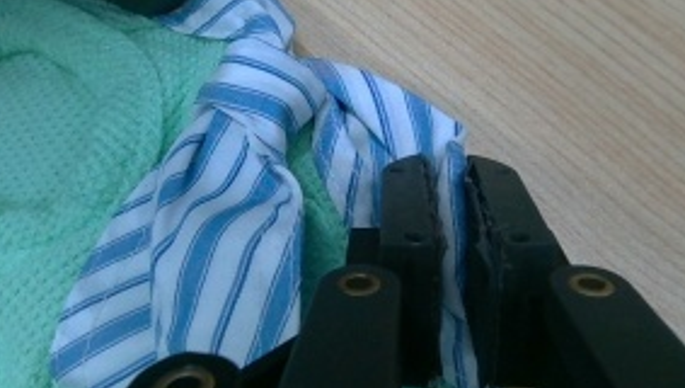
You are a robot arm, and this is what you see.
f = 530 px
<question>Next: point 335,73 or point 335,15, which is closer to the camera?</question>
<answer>point 335,73</answer>
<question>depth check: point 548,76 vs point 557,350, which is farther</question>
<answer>point 548,76</answer>
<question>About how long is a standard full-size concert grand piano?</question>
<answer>A concert grand piano is about 2.7 metres (9 feet) long.</answer>
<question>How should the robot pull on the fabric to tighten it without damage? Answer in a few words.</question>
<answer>Pull the end gently and steadily.</answer>
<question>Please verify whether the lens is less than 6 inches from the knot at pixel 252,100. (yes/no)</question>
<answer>yes</answer>
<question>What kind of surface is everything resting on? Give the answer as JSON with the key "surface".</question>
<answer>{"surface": "light wood-grain surface"}</answer>
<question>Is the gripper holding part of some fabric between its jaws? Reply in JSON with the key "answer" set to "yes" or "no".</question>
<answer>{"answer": "yes"}</answer>
